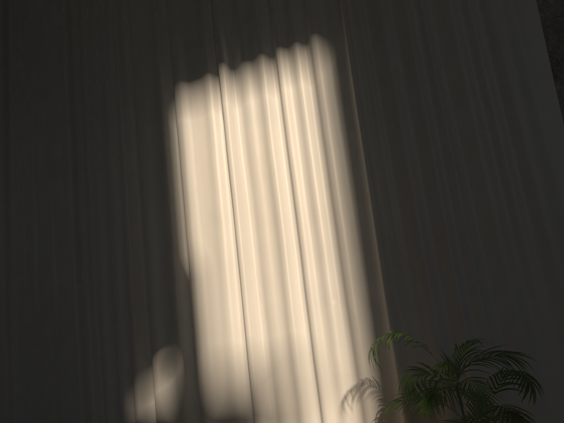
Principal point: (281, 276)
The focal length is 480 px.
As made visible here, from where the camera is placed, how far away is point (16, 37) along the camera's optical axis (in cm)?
651

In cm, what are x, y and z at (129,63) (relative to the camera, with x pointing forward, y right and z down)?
(577, -182, -254)

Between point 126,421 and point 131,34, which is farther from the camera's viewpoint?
point 131,34

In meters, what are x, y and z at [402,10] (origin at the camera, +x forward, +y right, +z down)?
(4.49, 1.12, -2.47)

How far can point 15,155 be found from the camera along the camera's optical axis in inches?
246

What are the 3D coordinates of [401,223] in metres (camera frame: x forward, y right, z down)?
(4.31, 1.06, -0.48)

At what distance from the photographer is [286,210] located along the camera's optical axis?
4767 millimetres

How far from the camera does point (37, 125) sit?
6.14 meters

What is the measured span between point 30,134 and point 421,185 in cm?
496

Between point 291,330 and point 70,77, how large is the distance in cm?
429

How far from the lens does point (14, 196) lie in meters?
6.21

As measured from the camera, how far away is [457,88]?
167 inches

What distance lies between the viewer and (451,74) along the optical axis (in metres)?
4.29

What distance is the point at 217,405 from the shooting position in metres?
4.79

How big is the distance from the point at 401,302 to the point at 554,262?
1.23m

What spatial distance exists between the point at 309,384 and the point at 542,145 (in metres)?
2.84

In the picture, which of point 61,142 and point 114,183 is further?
point 61,142

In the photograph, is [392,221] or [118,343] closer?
[392,221]

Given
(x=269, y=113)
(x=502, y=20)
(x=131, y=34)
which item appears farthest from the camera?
(x=131, y=34)

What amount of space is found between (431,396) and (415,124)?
244 cm

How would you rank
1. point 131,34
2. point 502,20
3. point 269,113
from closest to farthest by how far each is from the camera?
point 502,20 → point 269,113 → point 131,34

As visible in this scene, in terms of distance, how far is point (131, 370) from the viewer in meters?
5.23

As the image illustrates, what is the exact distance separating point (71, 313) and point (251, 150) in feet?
9.35
